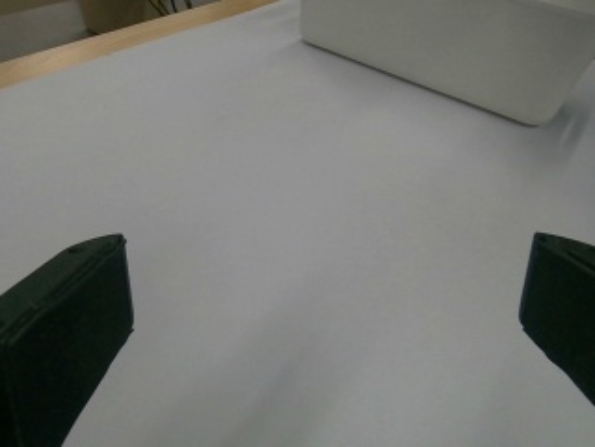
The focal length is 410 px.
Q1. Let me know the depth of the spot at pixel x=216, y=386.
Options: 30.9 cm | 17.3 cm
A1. 17.3 cm

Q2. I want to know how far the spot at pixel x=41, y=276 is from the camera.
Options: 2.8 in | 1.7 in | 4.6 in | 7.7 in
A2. 2.8 in

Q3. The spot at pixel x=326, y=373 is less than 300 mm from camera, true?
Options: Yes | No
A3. Yes

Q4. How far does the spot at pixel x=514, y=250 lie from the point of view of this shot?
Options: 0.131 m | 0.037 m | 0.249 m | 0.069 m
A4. 0.249 m

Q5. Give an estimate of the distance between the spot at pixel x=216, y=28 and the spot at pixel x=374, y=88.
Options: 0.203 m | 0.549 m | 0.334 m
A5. 0.203 m

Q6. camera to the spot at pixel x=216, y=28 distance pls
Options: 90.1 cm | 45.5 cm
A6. 45.5 cm

